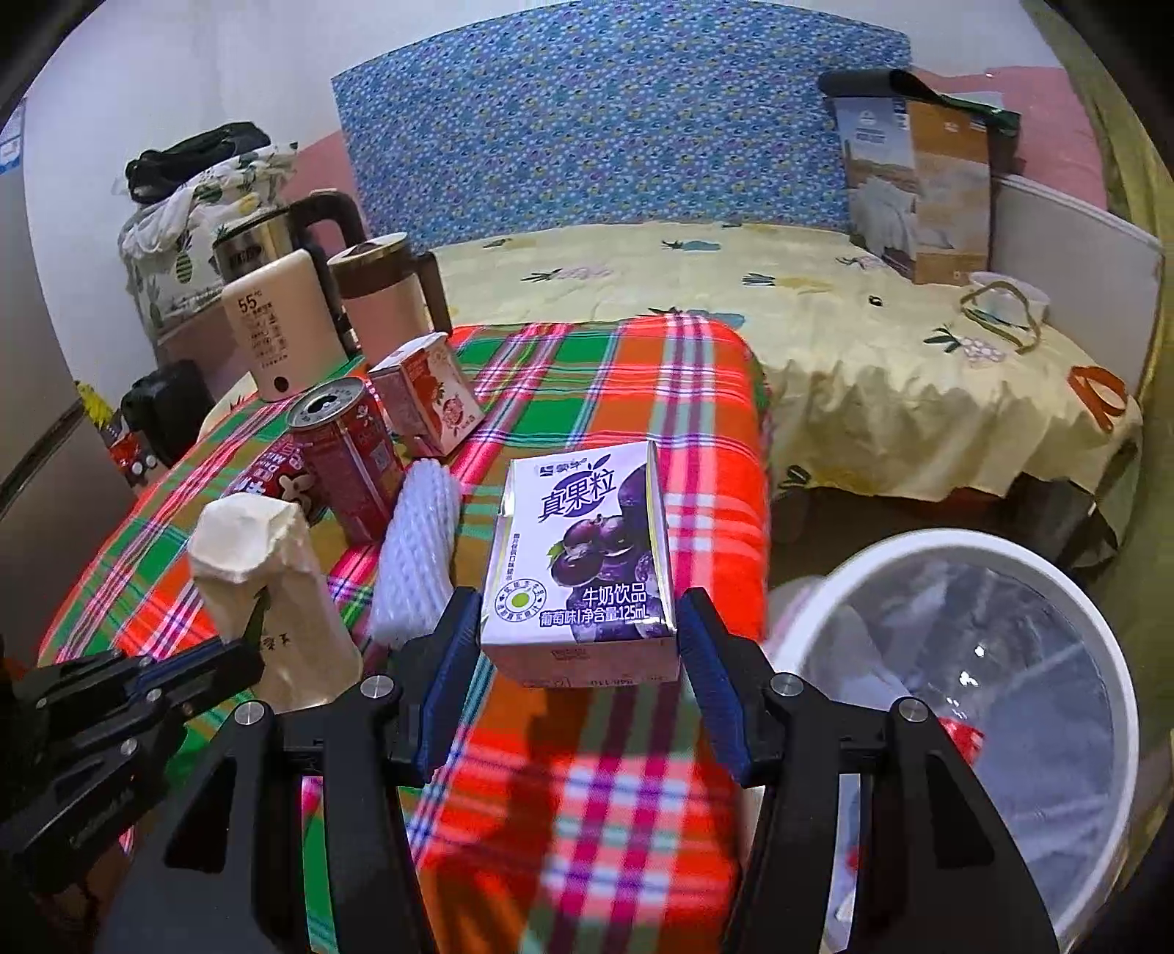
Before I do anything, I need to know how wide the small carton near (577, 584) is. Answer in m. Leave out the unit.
0.050
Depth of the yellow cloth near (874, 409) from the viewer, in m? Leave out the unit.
0.486
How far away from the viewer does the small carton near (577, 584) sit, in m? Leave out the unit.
0.115
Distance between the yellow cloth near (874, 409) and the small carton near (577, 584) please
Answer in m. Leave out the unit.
0.552
